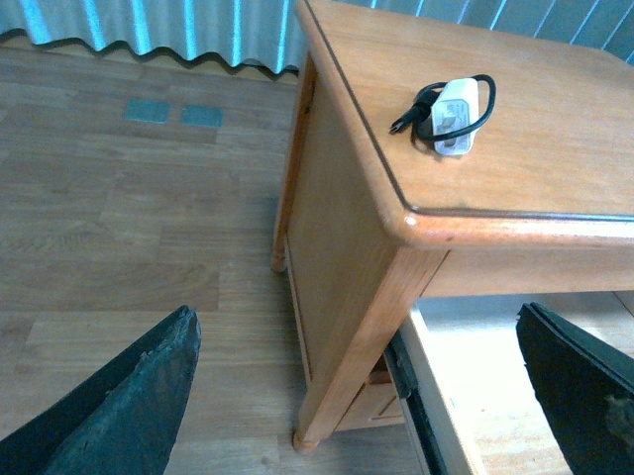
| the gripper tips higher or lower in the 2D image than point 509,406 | higher |
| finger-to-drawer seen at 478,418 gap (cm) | 33.5 |
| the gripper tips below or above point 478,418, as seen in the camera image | above |
